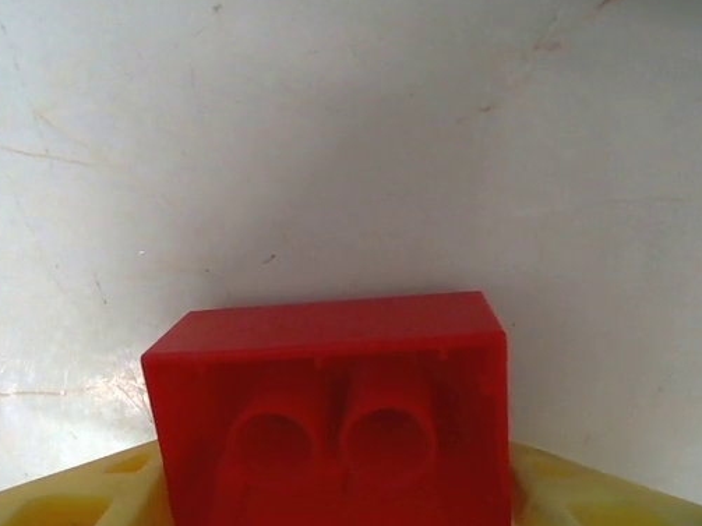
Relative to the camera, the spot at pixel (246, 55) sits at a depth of 0.08 meters.
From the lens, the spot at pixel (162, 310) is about 0.10 meters away.
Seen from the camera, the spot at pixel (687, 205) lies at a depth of 0.08 meters.
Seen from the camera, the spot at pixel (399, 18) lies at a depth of 0.08 meters.
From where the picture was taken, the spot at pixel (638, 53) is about 0.08 meters away.
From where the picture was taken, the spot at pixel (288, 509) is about 0.08 meters away.
